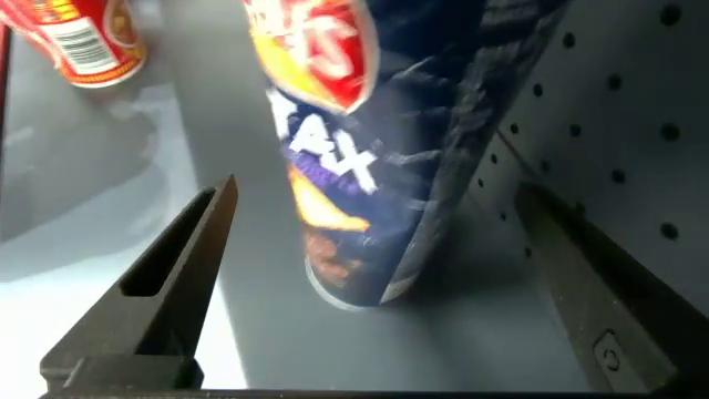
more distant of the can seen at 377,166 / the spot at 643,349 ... The can seen at 377,166
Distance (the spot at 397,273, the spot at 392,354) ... 6.4 centimeters
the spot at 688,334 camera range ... 6.8 centimeters
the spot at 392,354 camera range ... 19.5 centimeters
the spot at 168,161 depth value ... 25.7 centimeters
